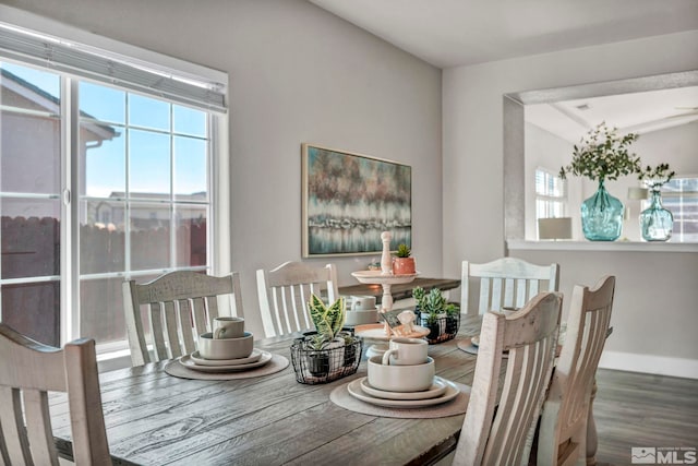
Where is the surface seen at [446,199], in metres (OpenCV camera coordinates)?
(0.90, -0.31, 5.46)

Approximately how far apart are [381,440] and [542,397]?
0.59 meters

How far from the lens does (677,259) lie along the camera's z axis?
14.9ft

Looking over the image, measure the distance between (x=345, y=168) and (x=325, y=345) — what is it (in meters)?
2.68

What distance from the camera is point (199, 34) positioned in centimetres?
308

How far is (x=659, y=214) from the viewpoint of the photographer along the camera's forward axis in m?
4.89

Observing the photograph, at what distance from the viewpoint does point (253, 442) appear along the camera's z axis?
3.76ft

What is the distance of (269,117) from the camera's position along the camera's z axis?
11.7 feet

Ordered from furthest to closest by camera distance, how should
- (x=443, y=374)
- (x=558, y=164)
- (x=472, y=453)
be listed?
(x=558, y=164) > (x=443, y=374) > (x=472, y=453)

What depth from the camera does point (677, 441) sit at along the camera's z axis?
3064 millimetres

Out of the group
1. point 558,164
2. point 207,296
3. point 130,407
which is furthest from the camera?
point 558,164

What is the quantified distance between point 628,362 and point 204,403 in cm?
424

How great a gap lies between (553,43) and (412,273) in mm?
3338

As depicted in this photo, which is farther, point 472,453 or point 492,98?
point 492,98

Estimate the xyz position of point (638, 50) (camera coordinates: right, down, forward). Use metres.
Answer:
(2.23, -1.40, 4.57)

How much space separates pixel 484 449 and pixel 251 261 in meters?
2.41

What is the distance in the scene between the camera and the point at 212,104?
3.16 meters

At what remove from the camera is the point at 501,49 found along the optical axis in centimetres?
486

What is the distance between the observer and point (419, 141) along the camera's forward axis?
5137 millimetres

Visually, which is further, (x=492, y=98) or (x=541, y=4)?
(x=492, y=98)

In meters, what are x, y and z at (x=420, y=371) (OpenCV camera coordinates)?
(0.17, 0.32, 1.38)

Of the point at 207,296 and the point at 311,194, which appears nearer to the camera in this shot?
the point at 207,296

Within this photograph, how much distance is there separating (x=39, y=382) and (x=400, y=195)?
13.5ft
